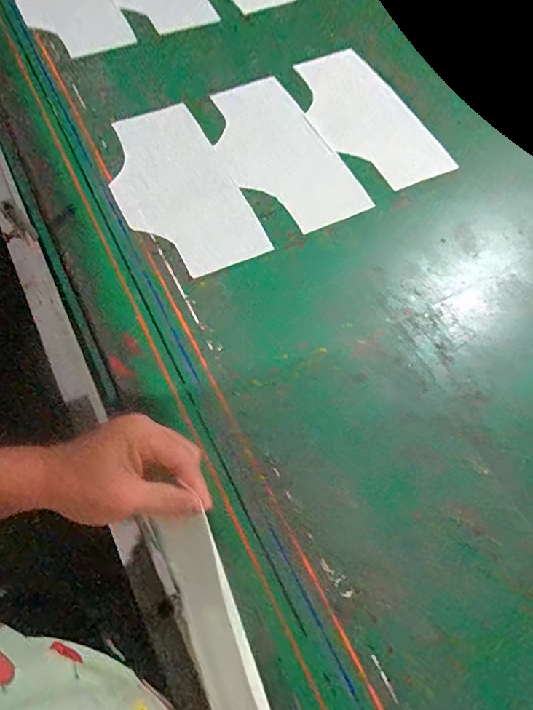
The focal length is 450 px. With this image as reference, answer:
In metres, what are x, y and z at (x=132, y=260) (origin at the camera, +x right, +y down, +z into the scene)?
(-0.181, -0.128, 0.616)

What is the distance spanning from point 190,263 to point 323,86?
448 mm

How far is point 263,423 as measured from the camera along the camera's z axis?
526 millimetres

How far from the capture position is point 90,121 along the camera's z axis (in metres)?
0.758

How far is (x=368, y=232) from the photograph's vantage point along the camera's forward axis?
66.0 cm

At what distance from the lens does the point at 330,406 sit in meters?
0.537

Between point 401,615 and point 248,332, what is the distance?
353 millimetres

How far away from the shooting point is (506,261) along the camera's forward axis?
66.0 cm

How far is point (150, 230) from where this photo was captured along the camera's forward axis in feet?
2.094

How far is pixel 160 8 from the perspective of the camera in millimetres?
1033

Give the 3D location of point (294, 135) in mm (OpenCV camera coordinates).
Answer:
(46, -358, 741)

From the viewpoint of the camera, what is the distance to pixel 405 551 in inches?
19.07

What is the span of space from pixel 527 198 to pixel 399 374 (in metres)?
0.394

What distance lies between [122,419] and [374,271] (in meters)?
0.402

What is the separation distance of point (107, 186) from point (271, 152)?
0.848 ft

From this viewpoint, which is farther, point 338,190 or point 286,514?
point 338,190

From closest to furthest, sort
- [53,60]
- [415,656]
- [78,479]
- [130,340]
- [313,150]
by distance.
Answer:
[78,479] → [415,656] → [130,340] → [313,150] → [53,60]

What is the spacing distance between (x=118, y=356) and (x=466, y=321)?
45.7 centimetres

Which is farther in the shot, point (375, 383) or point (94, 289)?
point (94, 289)

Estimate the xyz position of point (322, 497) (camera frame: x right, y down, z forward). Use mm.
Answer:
(60, 155, 492)

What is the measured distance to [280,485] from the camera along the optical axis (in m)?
0.493

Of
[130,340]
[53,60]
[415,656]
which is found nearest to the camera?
[415,656]
